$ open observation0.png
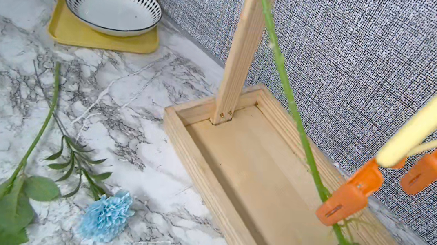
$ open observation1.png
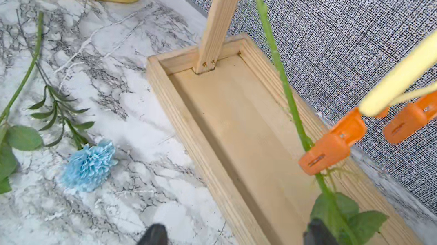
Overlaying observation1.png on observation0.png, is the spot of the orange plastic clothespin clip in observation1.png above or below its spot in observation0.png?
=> Above.
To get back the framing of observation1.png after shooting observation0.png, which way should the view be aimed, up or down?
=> Down.
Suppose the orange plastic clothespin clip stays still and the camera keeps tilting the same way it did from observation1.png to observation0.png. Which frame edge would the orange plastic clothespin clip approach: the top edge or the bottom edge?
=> The bottom edge.
